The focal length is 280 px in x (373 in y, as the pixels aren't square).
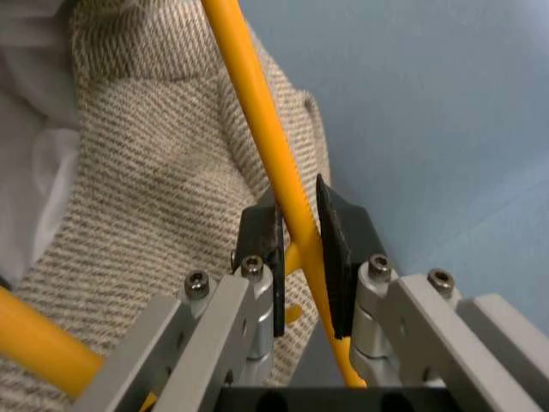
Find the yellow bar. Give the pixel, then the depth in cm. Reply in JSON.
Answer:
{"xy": [258, 104], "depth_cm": 10.8}

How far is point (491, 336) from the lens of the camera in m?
0.067

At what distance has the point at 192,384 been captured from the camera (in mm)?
55

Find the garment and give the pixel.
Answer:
(147, 179)

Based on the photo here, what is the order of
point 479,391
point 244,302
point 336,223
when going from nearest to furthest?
point 479,391
point 244,302
point 336,223

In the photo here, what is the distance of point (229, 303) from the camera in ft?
0.237

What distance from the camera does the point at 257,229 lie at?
10.8 cm

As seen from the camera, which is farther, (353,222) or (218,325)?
(353,222)

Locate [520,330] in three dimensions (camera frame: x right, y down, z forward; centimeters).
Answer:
(5.8, 2.2, 6.5)

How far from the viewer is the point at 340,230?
105 millimetres

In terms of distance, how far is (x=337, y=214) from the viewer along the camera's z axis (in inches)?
4.46

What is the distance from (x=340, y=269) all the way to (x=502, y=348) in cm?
4.6

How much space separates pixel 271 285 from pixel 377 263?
35 millimetres

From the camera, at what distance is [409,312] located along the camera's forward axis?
71 millimetres

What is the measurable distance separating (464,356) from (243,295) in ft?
0.167

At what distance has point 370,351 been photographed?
0.301 feet

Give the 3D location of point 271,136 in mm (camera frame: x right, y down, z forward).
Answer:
(0, -21, 110)

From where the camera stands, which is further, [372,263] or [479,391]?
[372,263]
